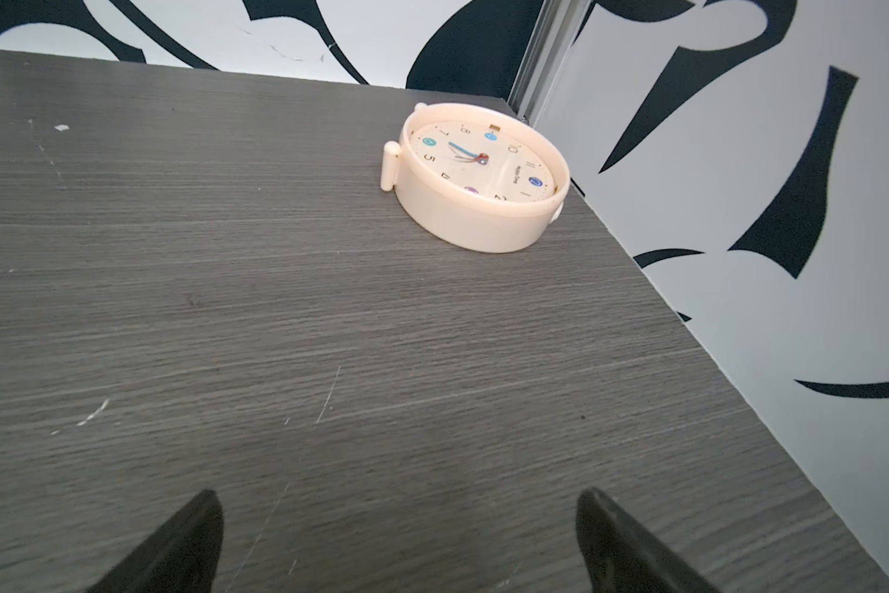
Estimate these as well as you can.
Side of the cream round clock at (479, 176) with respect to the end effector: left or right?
right
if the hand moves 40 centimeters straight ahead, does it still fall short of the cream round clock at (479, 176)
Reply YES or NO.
NO
